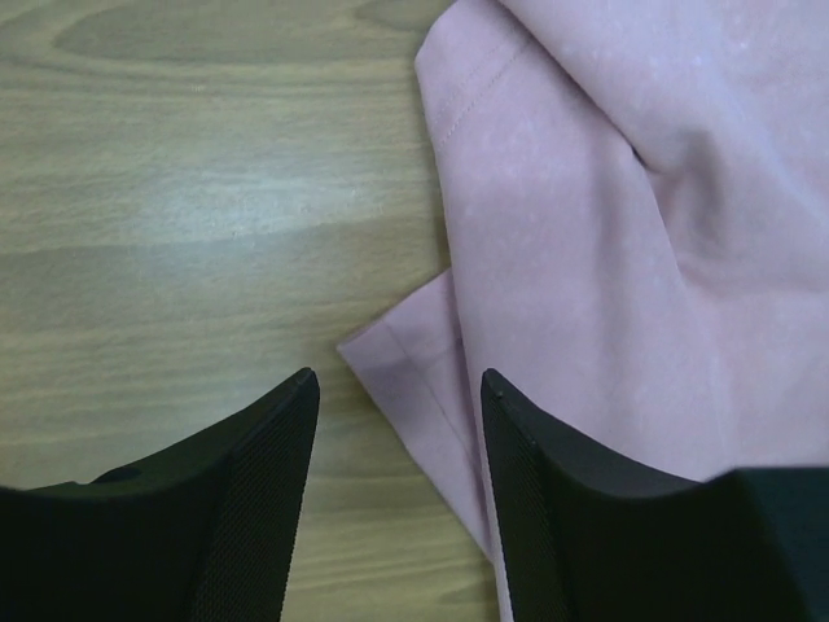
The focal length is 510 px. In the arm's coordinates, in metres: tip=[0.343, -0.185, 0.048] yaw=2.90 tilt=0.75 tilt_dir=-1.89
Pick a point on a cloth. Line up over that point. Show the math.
Cloth: pixel (631, 149)
Where the gripper would land: (393, 358)
Gap right in the picture ≈ 0.083 m
Gap up in the picture ≈ 0.073 m
Picture right, in the arm's axes = (cos(yaw), sin(yaw)) = (cos(2.90), sin(2.90)) = (-0.971, 0.239)
Picture up, in the arm's axes = (-sin(yaw), cos(yaw)) = (-0.239, -0.971)
Move = gap right × picture right + gap up × picture up = 0.083 × (-0.971, 0.239) + 0.073 × (-0.239, -0.971) = (-0.098, -0.051) m
Target = tip + move = (0.343, -0.185) + (-0.098, -0.051) = (0.245, -0.236) m
Distance to move = √((-0.098)² + (-0.051)²) = 0.110 m
Lined up before moving (within 0.02 m)? 0.110 ≥ 0.02, so no
